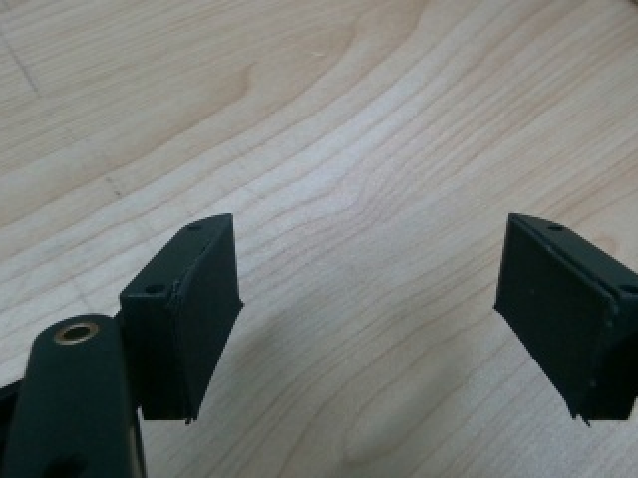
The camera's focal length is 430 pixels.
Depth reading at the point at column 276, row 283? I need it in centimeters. 12.4 centimetres.
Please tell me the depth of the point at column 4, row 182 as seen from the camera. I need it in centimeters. 14.0 centimetres.
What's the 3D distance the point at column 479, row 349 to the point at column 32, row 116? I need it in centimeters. 16.5 centimetres.
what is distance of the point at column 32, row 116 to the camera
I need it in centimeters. 15.4 centimetres.
